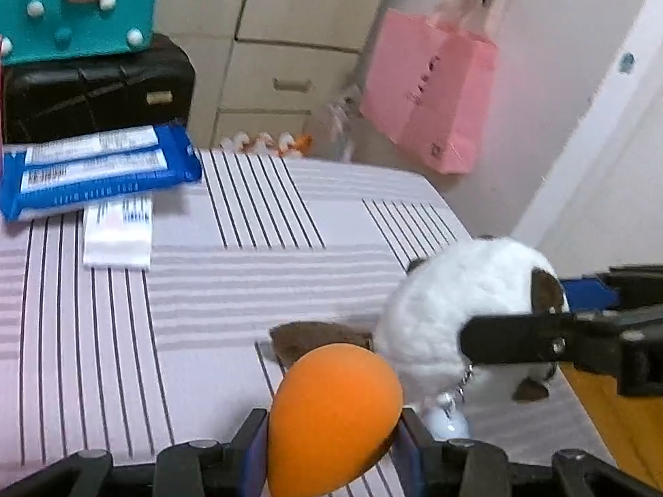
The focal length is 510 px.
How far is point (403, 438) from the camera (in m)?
0.134
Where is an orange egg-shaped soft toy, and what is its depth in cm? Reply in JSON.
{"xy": [334, 415], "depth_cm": 13.2}
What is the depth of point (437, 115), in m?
0.861
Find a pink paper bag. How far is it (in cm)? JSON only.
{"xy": [433, 67], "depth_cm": 86.4}
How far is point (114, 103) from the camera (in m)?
0.756
